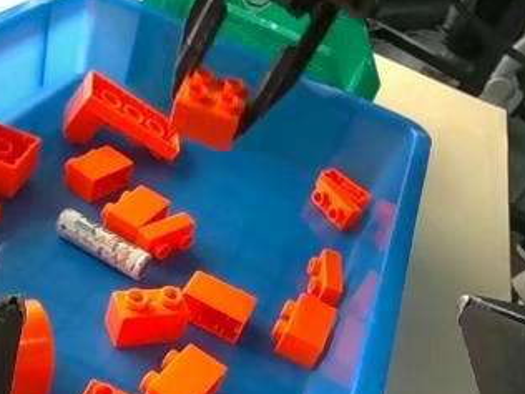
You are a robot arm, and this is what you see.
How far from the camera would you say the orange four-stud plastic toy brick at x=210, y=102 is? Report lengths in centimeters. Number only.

33.0

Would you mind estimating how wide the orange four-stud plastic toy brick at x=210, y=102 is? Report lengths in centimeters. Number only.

3.2

